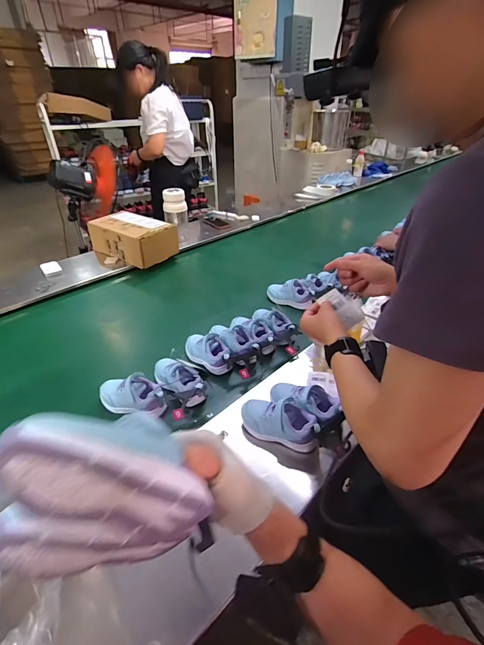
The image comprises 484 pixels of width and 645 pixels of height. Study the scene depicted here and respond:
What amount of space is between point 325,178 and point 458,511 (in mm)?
1959

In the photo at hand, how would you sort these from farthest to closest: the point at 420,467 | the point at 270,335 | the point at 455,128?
the point at 270,335 > the point at 455,128 > the point at 420,467

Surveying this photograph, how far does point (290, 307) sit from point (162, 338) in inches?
16.11

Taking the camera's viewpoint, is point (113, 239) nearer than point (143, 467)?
No

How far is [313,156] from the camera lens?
82.85 inches

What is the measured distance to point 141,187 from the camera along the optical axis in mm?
2346

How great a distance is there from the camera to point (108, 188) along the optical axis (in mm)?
1625

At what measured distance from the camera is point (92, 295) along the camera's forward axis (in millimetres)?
1094

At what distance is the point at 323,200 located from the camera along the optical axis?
192.8cm

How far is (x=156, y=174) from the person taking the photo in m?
1.879

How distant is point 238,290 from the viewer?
115.6cm

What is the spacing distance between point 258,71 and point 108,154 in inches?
57.67

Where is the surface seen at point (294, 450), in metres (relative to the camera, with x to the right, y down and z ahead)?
(0.097, 0.235, 0.601)

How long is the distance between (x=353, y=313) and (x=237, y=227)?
1.178 m

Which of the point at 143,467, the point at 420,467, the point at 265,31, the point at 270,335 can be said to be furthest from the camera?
the point at 265,31

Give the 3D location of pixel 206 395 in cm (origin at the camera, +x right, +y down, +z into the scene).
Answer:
(-7.4, 15.5, 69.2)

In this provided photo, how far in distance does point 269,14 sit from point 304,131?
0.703 meters

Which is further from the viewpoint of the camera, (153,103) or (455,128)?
(153,103)

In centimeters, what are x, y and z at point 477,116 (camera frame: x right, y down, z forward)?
(20.9, -18.2, 29.1)

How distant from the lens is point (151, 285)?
1.161 metres

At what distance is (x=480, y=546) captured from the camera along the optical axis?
14.40 inches

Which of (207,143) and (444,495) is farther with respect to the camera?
(207,143)

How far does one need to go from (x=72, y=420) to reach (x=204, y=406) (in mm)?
507
